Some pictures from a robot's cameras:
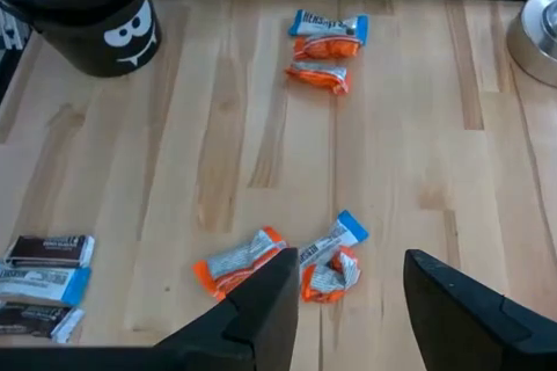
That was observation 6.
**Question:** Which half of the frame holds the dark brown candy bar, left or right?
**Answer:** left

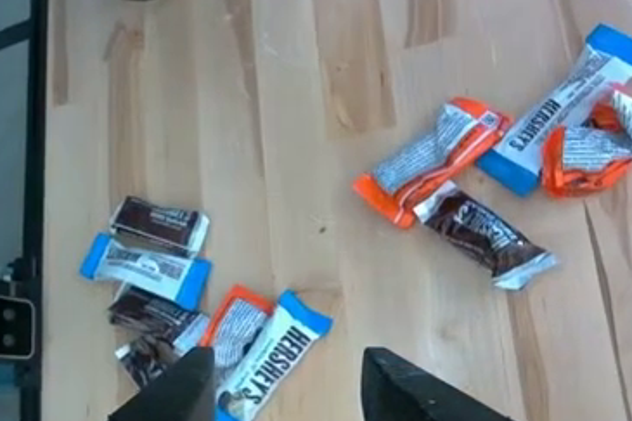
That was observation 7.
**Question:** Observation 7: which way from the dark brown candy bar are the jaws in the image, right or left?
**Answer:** left

